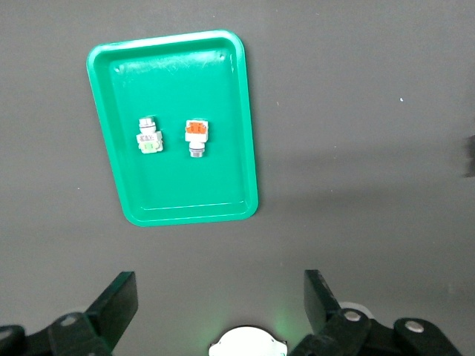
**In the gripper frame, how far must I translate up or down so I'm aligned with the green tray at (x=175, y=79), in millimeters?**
209 mm up

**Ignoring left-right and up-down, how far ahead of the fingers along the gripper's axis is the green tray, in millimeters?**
~356 mm

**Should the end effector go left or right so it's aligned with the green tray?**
Left

